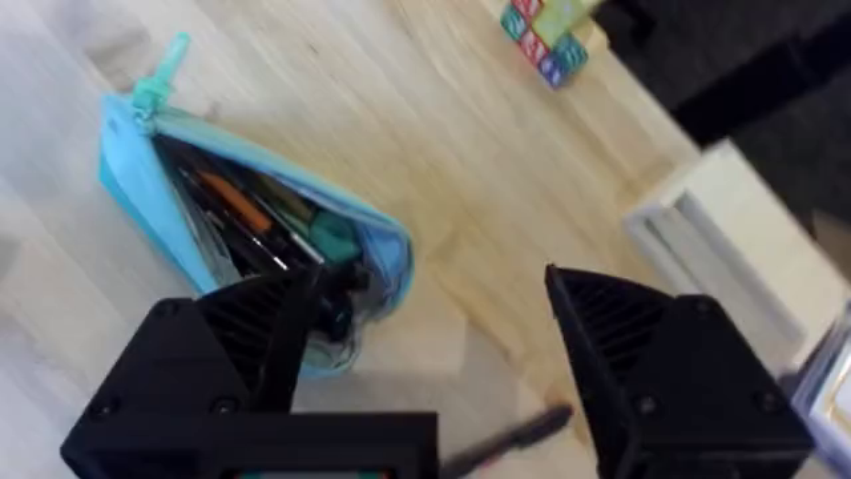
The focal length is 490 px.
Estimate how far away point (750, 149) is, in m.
1.743
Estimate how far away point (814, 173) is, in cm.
181.2
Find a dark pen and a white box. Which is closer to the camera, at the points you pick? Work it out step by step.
Dark pen: at (512, 439), depth ≈ 37.0 cm
White box: at (704, 212), depth ≈ 42.0 cm
Compare the depths: 37.0 < 42.0
Closer: dark pen
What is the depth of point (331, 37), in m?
0.425
